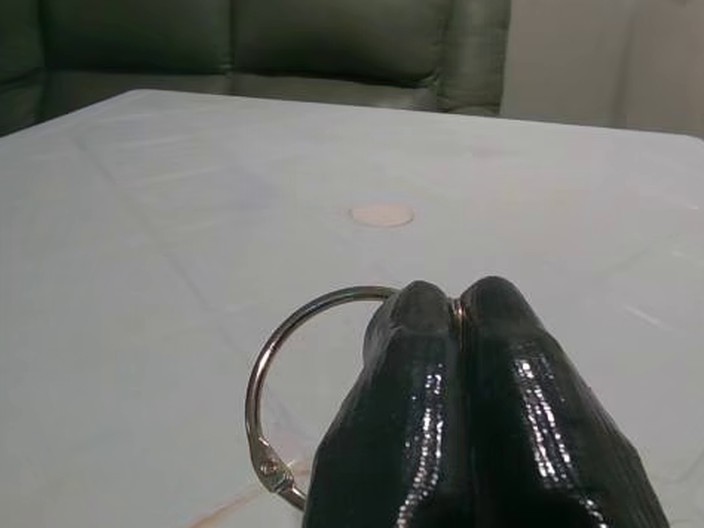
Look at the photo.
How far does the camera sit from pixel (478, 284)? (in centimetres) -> 9.8
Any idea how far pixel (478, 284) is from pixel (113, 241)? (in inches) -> 14.2
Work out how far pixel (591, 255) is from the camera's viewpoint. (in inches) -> 16.6
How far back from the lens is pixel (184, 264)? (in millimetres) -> 385
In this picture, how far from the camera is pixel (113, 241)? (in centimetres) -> 41.1
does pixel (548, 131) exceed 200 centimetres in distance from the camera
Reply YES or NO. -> NO
